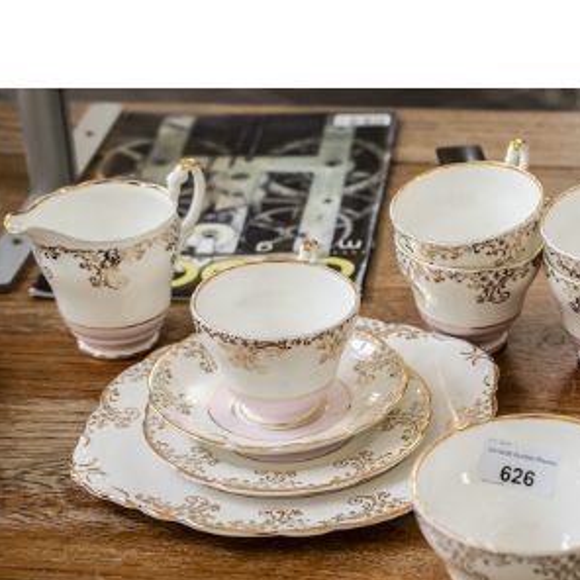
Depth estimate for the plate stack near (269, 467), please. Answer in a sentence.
From the lens, the plate stack near (269, 467) is about 119.1 centimetres away.
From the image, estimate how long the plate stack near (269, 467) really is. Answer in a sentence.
The real-world length of the plate stack near (269, 467) comes to approximately 22.0 centimetres.
